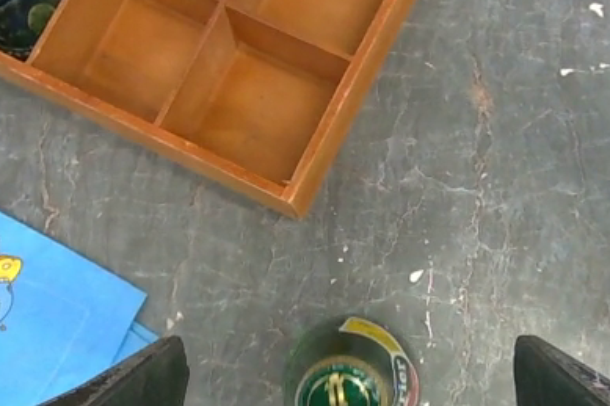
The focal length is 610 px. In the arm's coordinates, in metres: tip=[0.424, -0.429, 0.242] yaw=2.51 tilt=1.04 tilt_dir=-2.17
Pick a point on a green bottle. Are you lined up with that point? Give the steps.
Green bottle: at (352, 384)
Where the gripper would land if lowered vertically: (354, 349)
Gap right in the picture ≈ 0.000 m
Gap up in the picture ≈ -0.010 m
Picture right, in the arm's axes = (cos(yaw), sin(yaw)) = (cos(2.51), sin(2.51)) = (-0.807, 0.590)
Picture up, in the arm's axes = (-sin(yaw), cos(yaw)) = (-0.590, -0.807)
Move = gap right × picture right + gap up × picture up = 0.000 × (-0.807, 0.590) + (-0.010) × (-0.590, -0.807) = (0.006, 0.008) m
New position = tip + move = (0.424, -0.429) + (0.006, 0.008) = (0.430, -0.421) m
Length of the move = √(0.006² + 0.008²) = 0.010 m
Lined up (within 0.02 m)? 0.010 < 0.02, so yes
